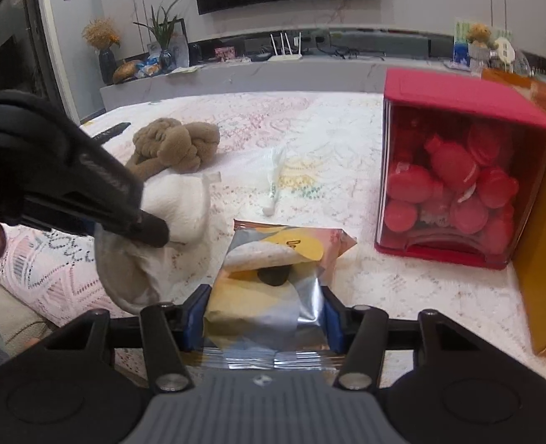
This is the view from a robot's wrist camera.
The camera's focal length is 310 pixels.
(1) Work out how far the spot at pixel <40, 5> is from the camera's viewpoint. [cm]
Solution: 147.3 centimeters
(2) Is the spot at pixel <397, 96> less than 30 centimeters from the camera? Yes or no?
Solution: Yes
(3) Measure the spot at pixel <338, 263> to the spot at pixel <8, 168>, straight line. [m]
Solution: 0.198 meters
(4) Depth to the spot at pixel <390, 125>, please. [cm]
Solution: 16.8 centimeters
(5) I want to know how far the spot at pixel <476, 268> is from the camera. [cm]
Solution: 18.8 centimeters
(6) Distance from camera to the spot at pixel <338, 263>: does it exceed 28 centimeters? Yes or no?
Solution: No
